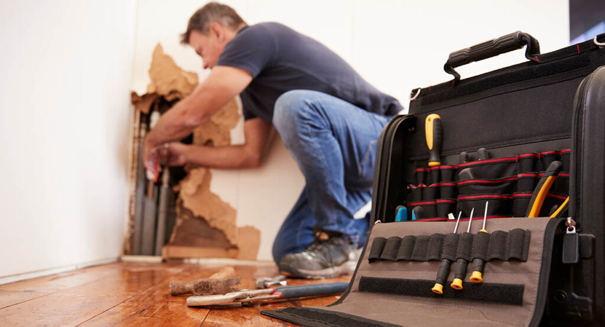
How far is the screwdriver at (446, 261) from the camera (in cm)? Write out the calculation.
Edge pixels: (460, 211), (436, 293)
Real size parallel to the image plane: about 16.2 cm
Apparent size = sqrt((460 - 436)^2 + (293 - 211)^2) = 85 px
Focal length: about 440 px
Depth = focal length * real size / apparent size = 440 * 16.2 / 85 = 83.9 cm
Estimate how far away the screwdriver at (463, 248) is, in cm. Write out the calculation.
Edge pixels: (472, 208), (455, 289)
Real size parallel to the image plane: about 15.2 cm
Apparent size = sqrt((472 - 455)^2 + (289 - 208)^2) = 83 px
Depth = focal length * real size / apparent size = 440 * 15.2 / 83 = 80.6 cm
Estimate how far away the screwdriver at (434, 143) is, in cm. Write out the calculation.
Edge pixels: (432, 113), (436, 166)
Real size parallel to the image plane: about 13.6 cm
Apparent size = sqrt((436 - 432)^2 + (166 - 113)^2) = 53 px
Depth = focal length * real size / apparent size = 440 * 13.6 / 53 = 112.9 cm
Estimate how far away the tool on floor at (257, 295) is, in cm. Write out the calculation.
Edge pixels: (186, 304), (347, 286)
Real size parallel to the image plane: about 39.2 cm
Apparent size = sqrt((347 - 186)^2 + (304 - 286)^2) = 162 px
Depth = focal length * real size / apparent size = 440 * 39.2 / 162 = 106.5 cm
